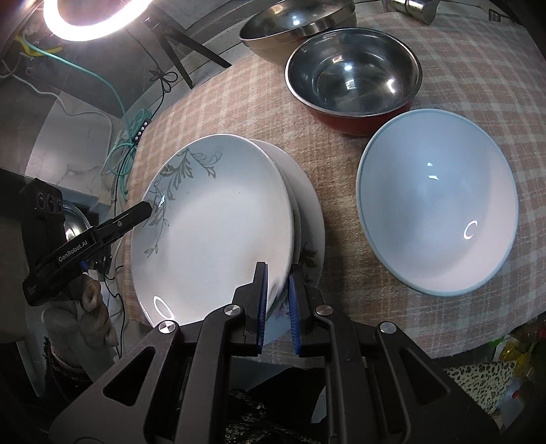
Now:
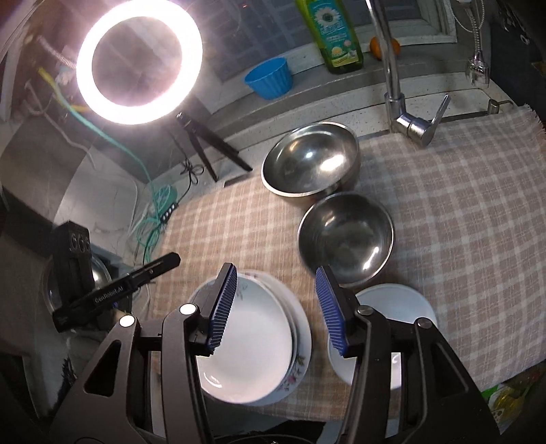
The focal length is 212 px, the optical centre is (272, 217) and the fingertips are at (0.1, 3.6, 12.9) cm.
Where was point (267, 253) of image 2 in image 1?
[250, 126]
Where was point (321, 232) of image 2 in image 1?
[316, 72]
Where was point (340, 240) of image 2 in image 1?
[341, 80]
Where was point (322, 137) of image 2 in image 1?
[307, 2]
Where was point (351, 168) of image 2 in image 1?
[342, 9]
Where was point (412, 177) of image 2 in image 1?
[420, 42]
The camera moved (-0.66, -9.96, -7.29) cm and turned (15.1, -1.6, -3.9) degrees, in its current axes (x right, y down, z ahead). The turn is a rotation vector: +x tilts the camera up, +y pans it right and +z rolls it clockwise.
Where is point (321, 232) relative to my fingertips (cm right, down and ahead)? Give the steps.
Match in image 1: (316, 72)
Lens distortion: too large to triangulate
Depth by eye ≈ 25.6 cm
Right of the camera = (x − centre x) × depth / focal length = (321 − 272) × 25.6 / 212 = 5.9 cm
Down from the camera = (y − centre y) × depth / focal length = (232 − 217) × 25.6 / 212 = 1.8 cm
From the fingertips = (right, down, depth) − fingertips = (5.9, 1.8, 25.6) − (0.1, 3.6, 12.9) = (5.8, -1.8, 12.7) cm
Between the fingers? no
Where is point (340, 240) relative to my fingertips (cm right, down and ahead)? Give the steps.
Match in image 1: (341, 80)
Lens distortion: too large to triangulate
Depth by eye ≈ 25.2 cm
Right of the camera ≈ 8.3 cm
Down from the camera ≈ 2.9 cm
From the fingertips = (right, down, depth) − fingertips = (8.3, 2.9, 25.2) − (0.1, 3.6, 12.9) = (8.2, -0.7, 12.3) cm
Between the fingers? no
